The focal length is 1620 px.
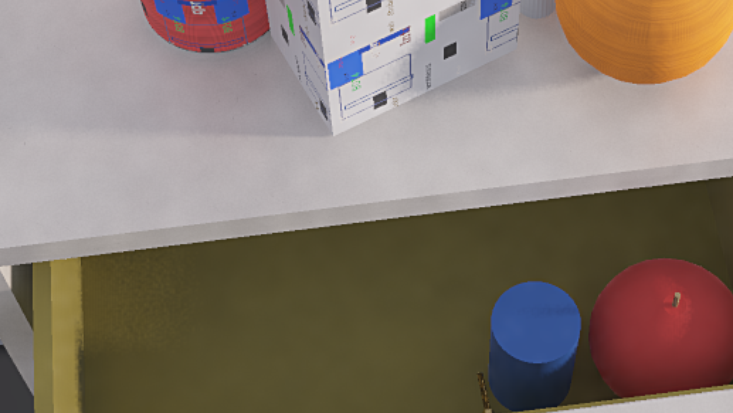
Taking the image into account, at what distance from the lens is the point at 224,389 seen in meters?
0.760

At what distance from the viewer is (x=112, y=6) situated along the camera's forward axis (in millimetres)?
735

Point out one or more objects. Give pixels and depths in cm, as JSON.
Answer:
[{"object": "cylinder", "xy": [532, 347], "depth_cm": 69.8}]

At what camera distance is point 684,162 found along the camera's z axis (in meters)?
0.683

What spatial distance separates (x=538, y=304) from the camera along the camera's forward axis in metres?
0.707
